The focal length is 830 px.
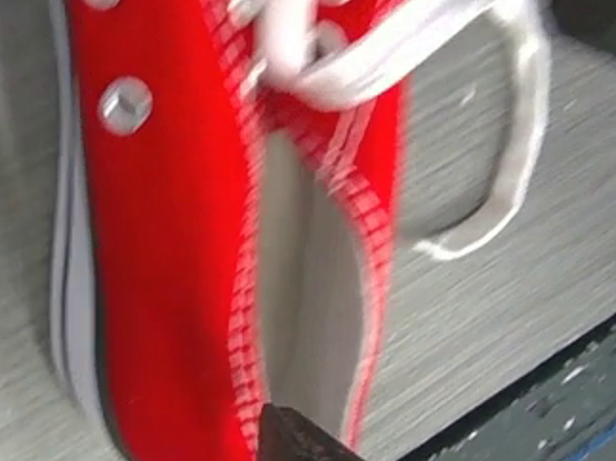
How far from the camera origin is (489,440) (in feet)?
1.13

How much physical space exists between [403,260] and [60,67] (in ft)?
0.44

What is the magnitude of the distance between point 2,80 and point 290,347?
8.4 cm

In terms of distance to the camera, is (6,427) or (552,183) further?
(552,183)

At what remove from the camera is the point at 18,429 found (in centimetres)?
19.6

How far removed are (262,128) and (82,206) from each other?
4.9 centimetres

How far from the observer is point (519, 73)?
0.890 feet

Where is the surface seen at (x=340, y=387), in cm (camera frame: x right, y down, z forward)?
(0.6, 3.4, 18.0)

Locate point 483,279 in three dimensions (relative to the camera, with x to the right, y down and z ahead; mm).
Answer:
(58, 17, 301)

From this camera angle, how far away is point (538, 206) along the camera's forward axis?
12.03 inches

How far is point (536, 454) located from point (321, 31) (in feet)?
0.89

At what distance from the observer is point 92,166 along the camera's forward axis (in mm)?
163

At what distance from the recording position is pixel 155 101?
0.15 meters

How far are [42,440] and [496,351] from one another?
182 mm

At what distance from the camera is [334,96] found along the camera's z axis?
6.14 inches

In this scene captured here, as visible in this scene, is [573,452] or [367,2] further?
[573,452]

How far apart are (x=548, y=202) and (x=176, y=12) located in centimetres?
19.6

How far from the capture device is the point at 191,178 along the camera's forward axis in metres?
0.15

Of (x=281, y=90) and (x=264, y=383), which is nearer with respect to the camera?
(x=281, y=90)

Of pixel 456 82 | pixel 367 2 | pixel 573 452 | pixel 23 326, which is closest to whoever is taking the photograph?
pixel 367 2

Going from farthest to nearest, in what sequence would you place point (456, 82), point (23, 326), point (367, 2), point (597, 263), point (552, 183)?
1. point (597, 263)
2. point (552, 183)
3. point (456, 82)
4. point (23, 326)
5. point (367, 2)

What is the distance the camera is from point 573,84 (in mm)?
292

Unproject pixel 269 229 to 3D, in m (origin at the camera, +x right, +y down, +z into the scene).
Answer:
(-0.009, 0.000, 0.176)
